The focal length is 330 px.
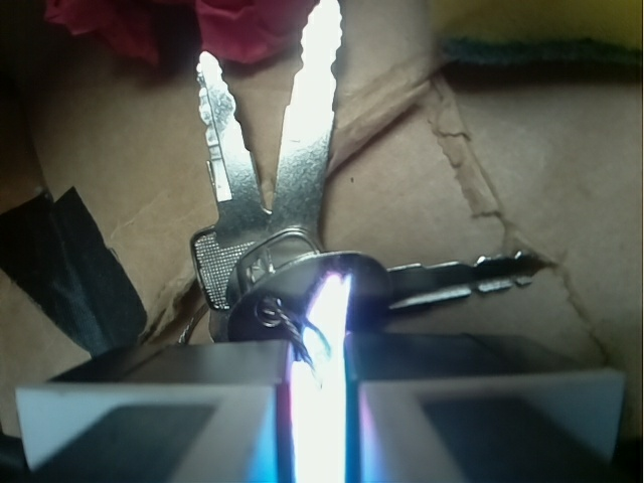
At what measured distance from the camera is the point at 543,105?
56 mm

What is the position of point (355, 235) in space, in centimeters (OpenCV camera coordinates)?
(1.0, -0.2, 6.6)

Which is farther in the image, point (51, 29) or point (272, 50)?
point (51, 29)

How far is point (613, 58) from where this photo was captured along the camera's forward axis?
47 millimetres

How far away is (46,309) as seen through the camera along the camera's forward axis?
0.274 ft

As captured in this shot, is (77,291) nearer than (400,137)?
No

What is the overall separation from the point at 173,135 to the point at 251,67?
0.95 inches

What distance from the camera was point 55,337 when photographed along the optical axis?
0.273 ft

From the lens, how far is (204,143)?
7.5 cm

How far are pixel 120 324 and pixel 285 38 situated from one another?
7.7cm

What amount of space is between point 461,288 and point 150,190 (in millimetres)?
73

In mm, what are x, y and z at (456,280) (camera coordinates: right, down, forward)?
(28, 6, 61)

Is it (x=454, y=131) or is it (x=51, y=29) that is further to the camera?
(x=51, y=29)

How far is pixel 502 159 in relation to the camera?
5.8 cm

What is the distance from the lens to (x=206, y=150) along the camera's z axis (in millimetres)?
75

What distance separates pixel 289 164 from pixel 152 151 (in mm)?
37

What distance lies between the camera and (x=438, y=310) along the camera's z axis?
62 millimetres
